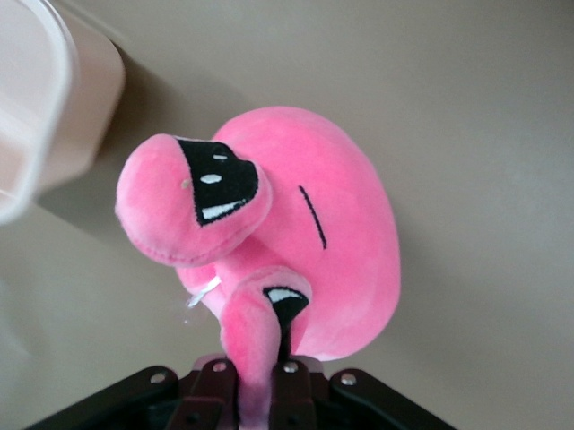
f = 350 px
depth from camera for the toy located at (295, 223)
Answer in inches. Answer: 6.6 in
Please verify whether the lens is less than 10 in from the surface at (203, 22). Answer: no
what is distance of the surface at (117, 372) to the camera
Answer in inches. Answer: 23.3 in
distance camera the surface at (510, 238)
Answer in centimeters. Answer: 45.3 cm
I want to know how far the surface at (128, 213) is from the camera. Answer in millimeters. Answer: 116 mm
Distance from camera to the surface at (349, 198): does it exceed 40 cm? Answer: no
